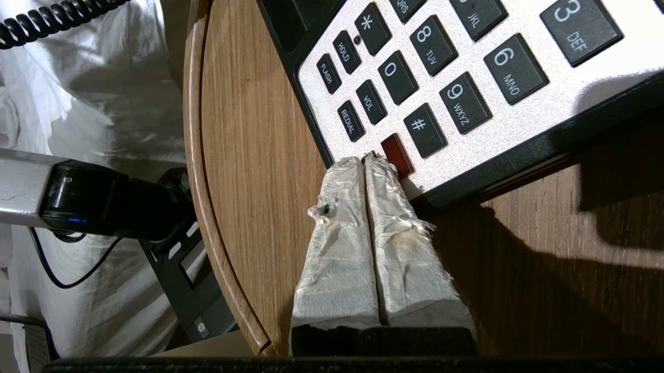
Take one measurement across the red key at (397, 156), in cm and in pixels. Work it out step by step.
Actual span ≈ 1.5 cm
Endpoints: (388, 137), (407, 177)
Apparent span = sqrt((407 - 388)^2 + (177 - 137)^2) = 44 px
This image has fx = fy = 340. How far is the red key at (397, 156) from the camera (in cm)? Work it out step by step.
Distance from the camera = focal length * actual span / apparent span = 340 * 1.5 / 44 = 11.6 cm
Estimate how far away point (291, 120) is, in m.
0.207
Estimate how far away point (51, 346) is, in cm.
79.6
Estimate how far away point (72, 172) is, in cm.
39.0
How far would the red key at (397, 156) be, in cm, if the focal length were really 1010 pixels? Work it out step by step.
Distance from the camera = focal length * actual span / apparent span = 1010 * 1.5 / 44 = 34.4 cm
